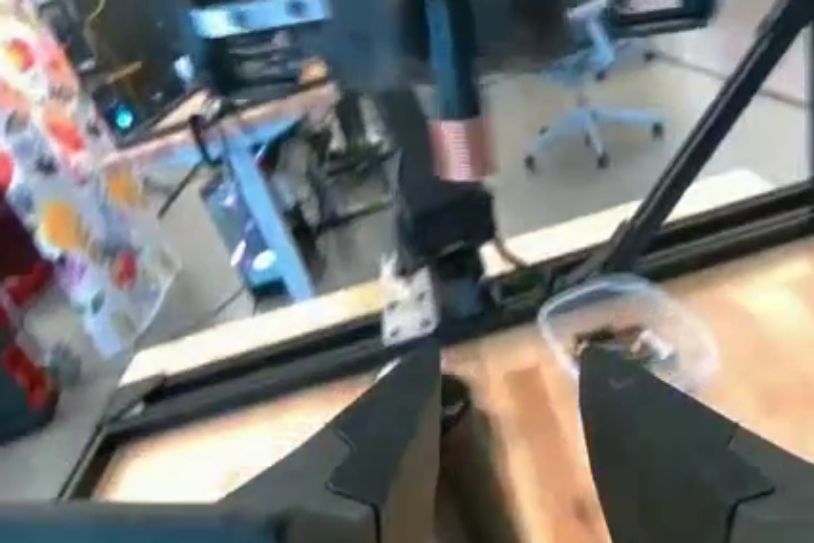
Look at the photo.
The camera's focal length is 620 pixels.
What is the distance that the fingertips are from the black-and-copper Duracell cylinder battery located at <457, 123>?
109 millimeters
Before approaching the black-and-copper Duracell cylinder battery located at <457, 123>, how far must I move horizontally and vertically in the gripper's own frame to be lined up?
left by 11 millimeters, up by 30 millimeters
